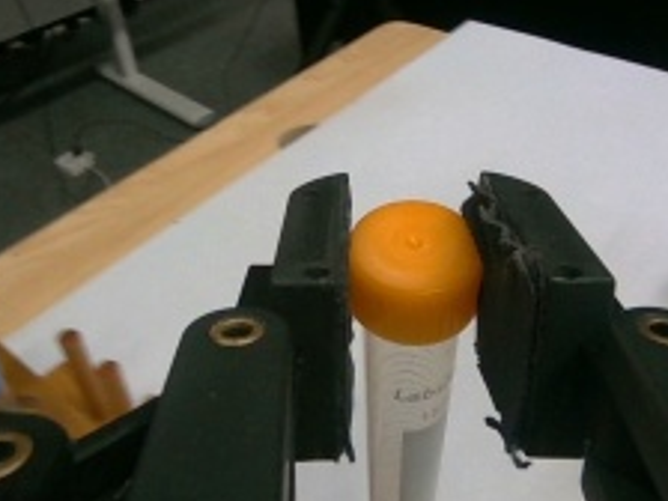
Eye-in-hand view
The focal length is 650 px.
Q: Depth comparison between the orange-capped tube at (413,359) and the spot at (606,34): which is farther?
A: the spot at (606,34)
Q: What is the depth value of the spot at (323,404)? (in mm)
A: 79 mm
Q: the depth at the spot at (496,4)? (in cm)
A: 120.5 cm
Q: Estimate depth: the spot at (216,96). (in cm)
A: 179.0 cm
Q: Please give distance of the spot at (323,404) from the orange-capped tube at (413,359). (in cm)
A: 2.0 cm
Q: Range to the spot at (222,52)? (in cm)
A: 199.7 cm
